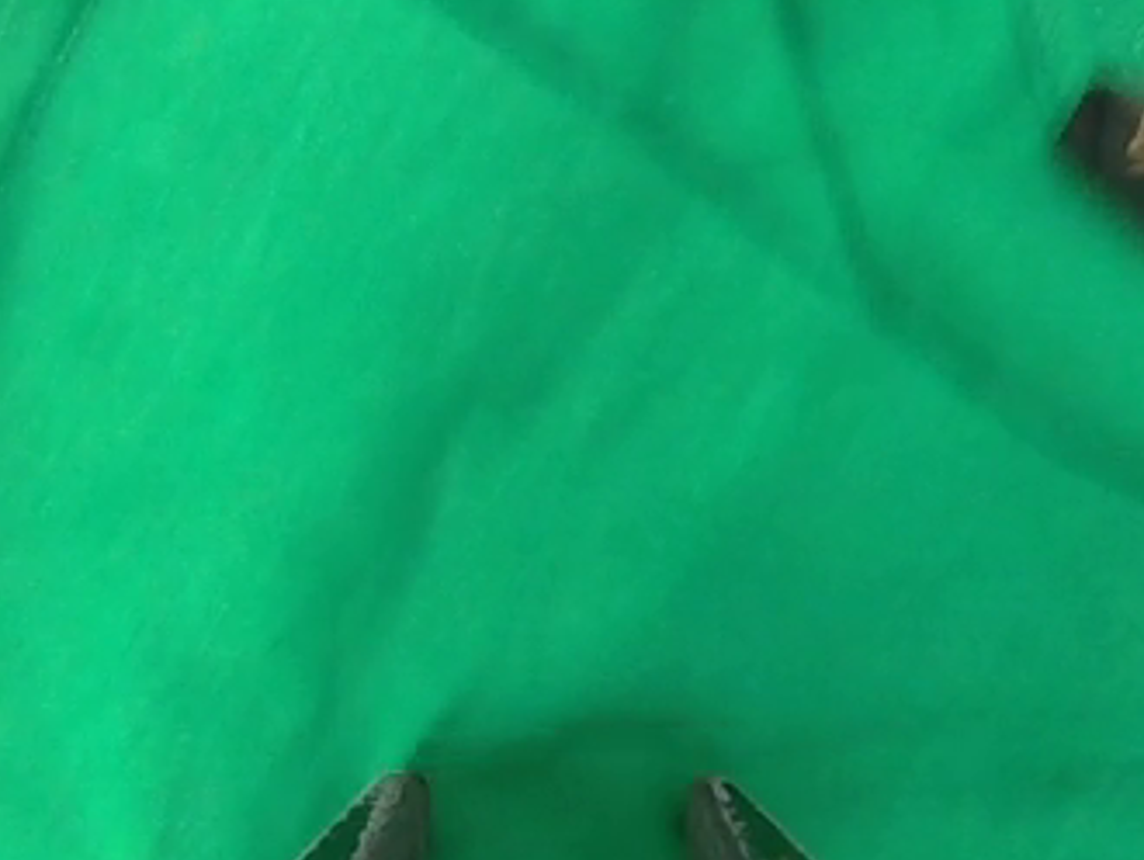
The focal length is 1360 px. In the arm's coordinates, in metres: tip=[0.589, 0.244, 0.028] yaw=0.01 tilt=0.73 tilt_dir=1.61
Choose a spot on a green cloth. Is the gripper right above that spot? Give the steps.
Green cloth: pixel (157, 313)
Spot straight below the gripper: (553, 799)
Error right in the image ≈ -0.042 m
Error up in the image ≈ 0.054 m
Image right, in the arm's axes = (cos(yaw), sin(yaw)) = (cos(0.01), sin(0.01)) = (1.000, 0.010)
Image up, in the arm's axes = (-sin(yaw), cos(yaw)) = (-0.010, 1.000)
Move = error right * image right + error up * image up = -0.042 * (1.000, 0.010) + 0.054 * (-0.010, 1.000) = (-0.043, 0.054) m
Goal = tip + move = (0.589, 0.244) + (-0.043, 0.054) = (0.546, 0.298) m
Length of the move = sqrt((-0.043)^2 + 0.054^2) = 0.069 m
Lined up (within 0.02 m)? 0.069 >= 0.02, so no
